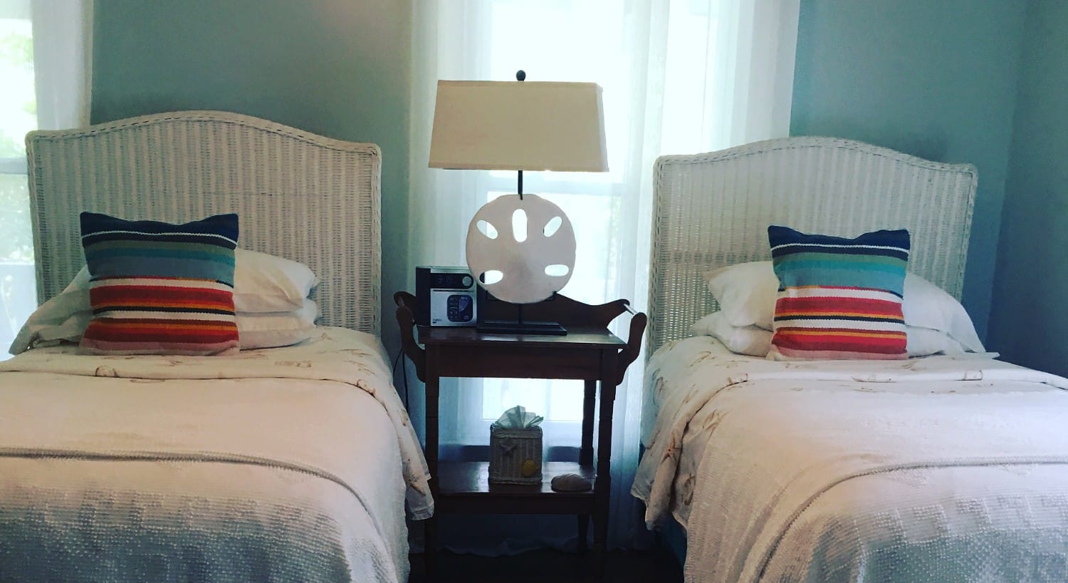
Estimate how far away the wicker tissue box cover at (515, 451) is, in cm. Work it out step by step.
Opposite edges: (515, 428), (515, 484)
Physical span ≈ 15.2 cm
Apparent span = 484 − 428 = 56 px
Focal length ≈ 730 px
Depth = focal length × physical span / apparent span = 730 × 15.2 / 56 = 198.1 cm
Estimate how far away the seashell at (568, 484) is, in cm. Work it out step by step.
Opposite edges: (550, 483), (591, 483)
Physical span ≈ 11.1 cm
Apparent span = 591 − 550 = 41 px
Depth = focal length × physical span / apparent span = 730 × 11.1 / 41 = 197.6 cm
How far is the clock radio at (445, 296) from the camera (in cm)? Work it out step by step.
Opposite edges: (415, 296), (476, 296)
Physical span ≈ 16.7 cm
Apparent span = 476 − 415 = 61 px
Depth = focal length × physical span / apparent span = 730 × 16.7 / 61 = 199.9 cm
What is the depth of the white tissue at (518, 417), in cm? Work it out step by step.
Opposite edges: (496, 420), (543, 420)
Physical span ≈ 13.1 cm
Apparent span = 543 − 496 = 47 px
Depth = focal length × physical span / apparent span = 730 × 13.1 / 47 = 203.5 cm
